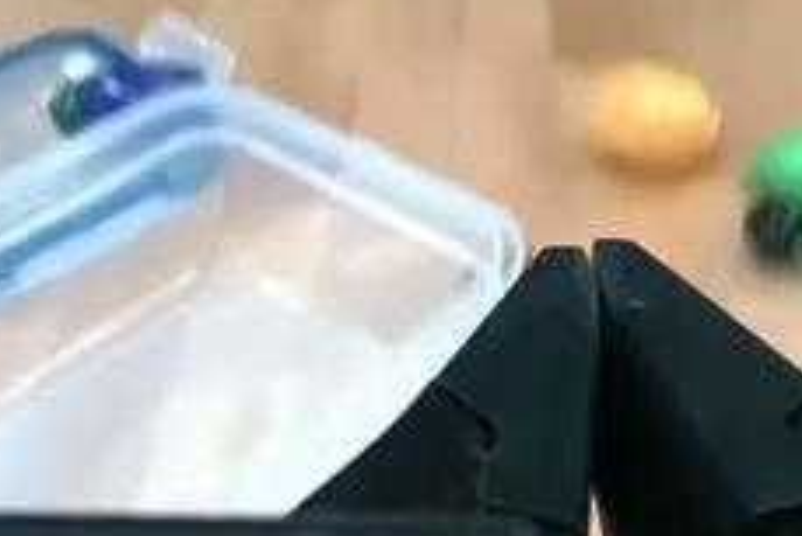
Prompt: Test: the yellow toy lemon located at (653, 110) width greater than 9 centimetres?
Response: No

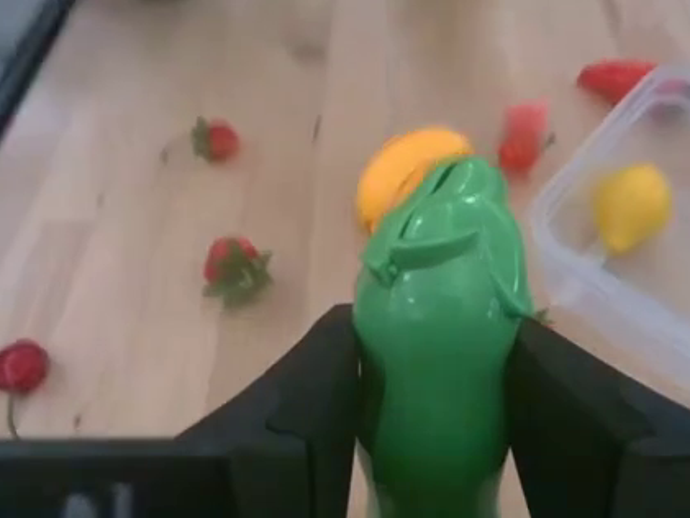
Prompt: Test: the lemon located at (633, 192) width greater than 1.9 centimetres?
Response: Yes

